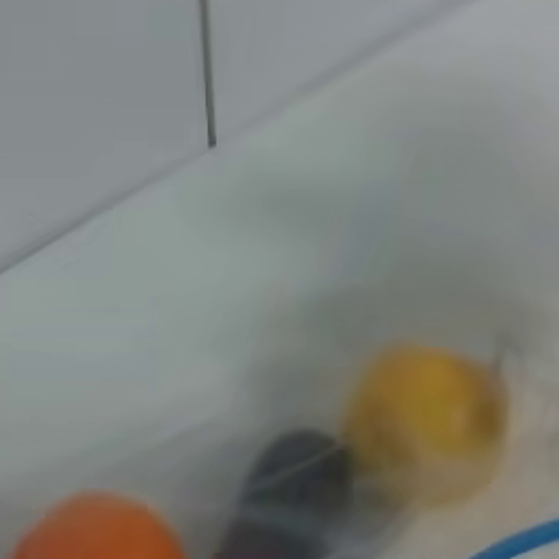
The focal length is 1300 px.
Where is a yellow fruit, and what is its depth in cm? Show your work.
Location: (427, 420)
Opposite edges: (347, 411), (502, 442)
Size in pixels = √((502 − 347)² + (442 − 411)²) = 158 px
Actual size ≈ 7.4 cm
Depth = focal length × actual size / size in pixels = 1300 × 7.4 / 158 = 60.9 cm
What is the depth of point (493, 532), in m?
0.59
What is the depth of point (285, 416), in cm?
67.1
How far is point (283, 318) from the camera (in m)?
0.72
